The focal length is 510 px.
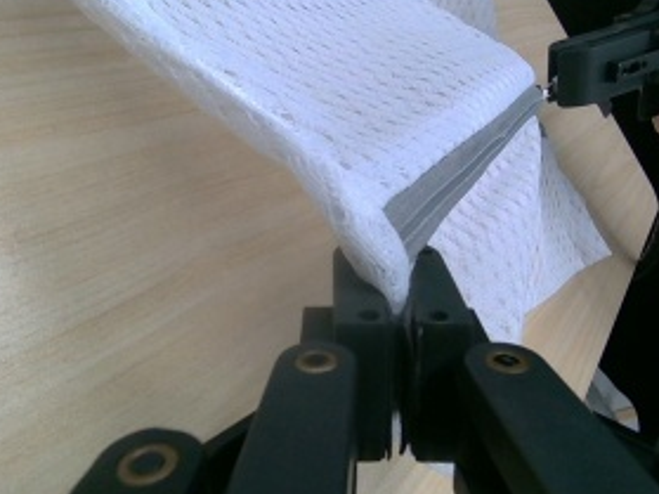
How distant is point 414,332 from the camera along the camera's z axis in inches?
3.18

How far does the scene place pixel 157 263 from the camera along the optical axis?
0.436 ft

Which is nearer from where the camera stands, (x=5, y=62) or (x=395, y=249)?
(x=395, y=249)

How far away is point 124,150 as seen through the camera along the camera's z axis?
0.451 ft

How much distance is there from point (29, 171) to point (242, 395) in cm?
7.6

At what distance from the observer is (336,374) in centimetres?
6.9

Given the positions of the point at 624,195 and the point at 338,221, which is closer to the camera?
the point at 338,221

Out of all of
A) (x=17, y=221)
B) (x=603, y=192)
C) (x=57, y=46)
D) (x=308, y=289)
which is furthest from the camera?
(x=603, y=192)

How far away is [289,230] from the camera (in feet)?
0.550

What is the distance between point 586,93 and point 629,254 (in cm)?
25.0

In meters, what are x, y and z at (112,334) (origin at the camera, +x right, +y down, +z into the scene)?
(-0.051, 0.020, 0.119)

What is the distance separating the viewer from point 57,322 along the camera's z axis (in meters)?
0.112

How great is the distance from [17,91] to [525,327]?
22.7 centimetres

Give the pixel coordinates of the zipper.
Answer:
[459,171]

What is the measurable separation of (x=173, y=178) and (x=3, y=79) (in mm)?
46

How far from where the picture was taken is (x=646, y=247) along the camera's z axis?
1.329 ft

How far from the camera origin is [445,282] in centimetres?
9.3

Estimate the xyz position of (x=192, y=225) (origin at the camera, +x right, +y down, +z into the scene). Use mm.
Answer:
(-38, -6, 144)
